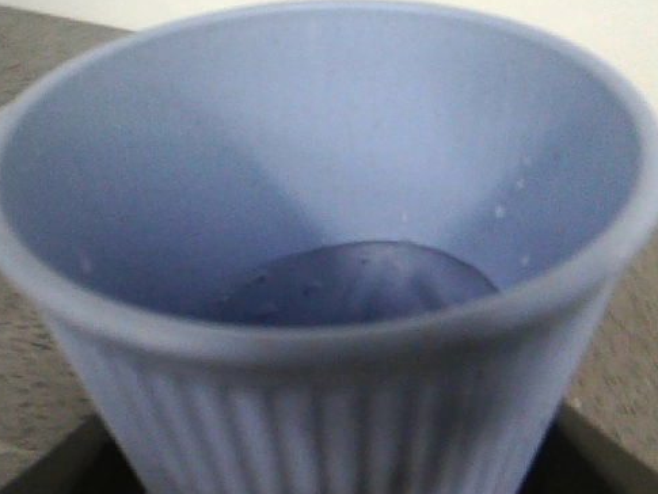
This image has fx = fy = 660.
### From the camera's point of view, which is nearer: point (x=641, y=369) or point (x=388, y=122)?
point (x=388, y=122)

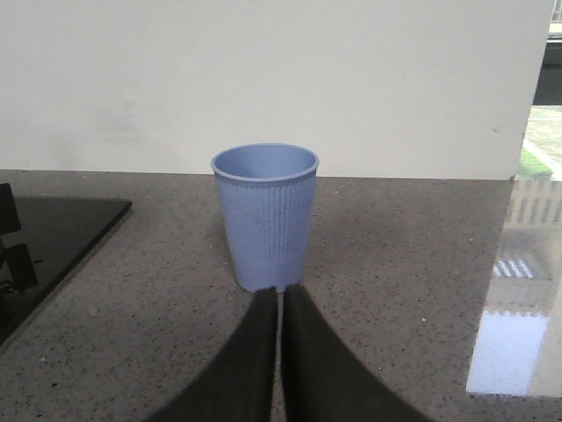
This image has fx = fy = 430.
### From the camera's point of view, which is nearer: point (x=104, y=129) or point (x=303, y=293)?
point (x=303, y=293)

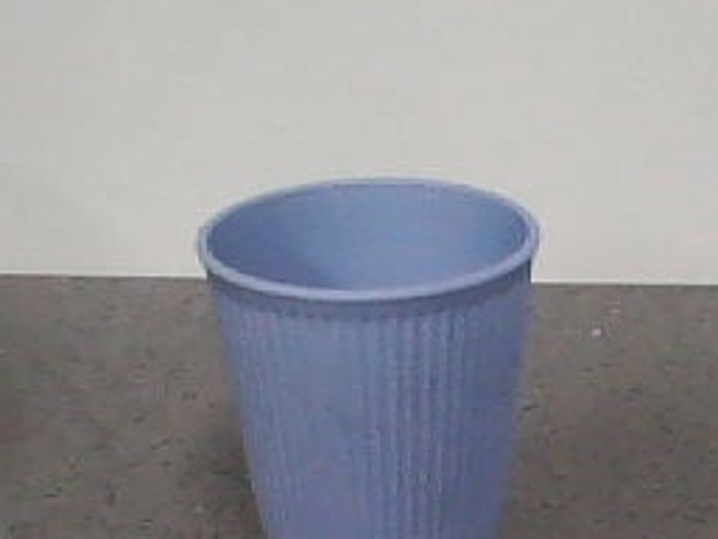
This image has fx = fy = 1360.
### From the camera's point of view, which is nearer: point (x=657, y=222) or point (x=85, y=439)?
point (x=85, y=439)

